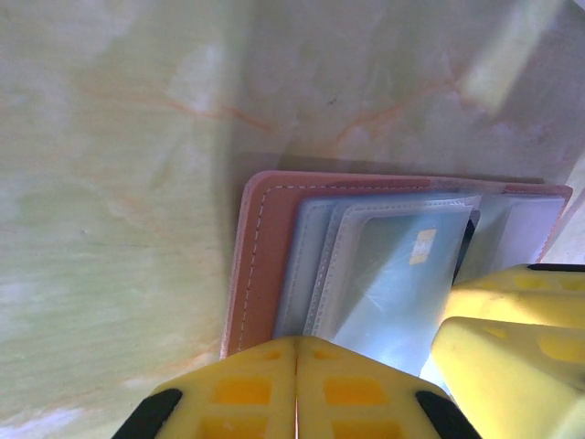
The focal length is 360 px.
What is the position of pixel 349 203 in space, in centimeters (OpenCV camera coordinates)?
(1.3, -0.4, 8.5)

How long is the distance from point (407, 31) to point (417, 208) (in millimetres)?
44

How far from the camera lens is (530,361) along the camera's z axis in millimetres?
84

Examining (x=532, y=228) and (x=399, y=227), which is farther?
(x=532, y=228)

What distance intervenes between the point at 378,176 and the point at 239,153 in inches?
1.54

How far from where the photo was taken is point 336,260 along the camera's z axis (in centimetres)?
8.9

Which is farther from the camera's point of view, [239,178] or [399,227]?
[399,227]

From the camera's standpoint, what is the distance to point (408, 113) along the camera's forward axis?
94 millimetres

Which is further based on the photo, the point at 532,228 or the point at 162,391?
the point at 532,228

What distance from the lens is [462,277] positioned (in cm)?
12.6

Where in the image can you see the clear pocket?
[402,275]

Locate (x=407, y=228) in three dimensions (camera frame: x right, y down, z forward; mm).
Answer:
(31, 2, 97)

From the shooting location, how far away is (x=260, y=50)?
6.6 centimetres

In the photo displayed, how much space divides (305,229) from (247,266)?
0.01 m

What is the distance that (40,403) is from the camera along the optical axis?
0.07 metres

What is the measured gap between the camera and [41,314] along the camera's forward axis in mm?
64

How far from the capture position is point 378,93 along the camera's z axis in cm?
8.6

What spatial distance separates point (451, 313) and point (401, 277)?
34 mm
